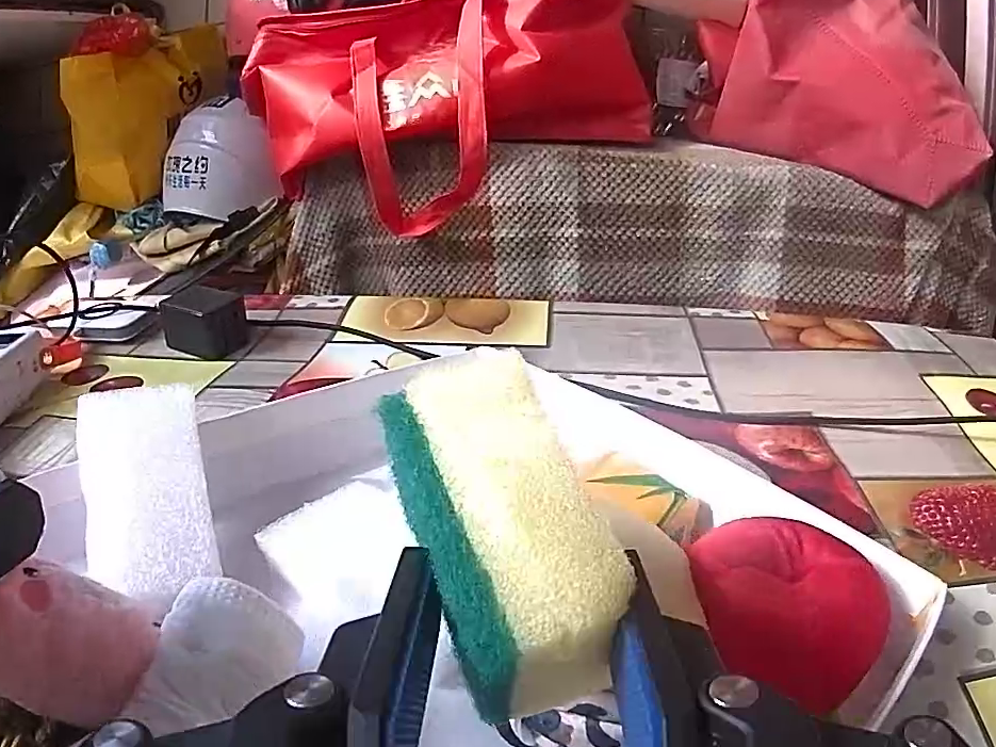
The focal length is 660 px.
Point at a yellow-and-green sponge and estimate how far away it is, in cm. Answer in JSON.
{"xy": [534, 577], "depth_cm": 9.8}
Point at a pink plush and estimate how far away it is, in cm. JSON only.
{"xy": [60, 644], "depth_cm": 13.2}
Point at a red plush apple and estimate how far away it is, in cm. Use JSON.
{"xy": [800, 615], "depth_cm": 15.9}
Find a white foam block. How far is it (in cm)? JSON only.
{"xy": [137, 441], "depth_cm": 22.1}
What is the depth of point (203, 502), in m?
0.22
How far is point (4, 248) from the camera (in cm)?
68.5
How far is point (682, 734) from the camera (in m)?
0.07
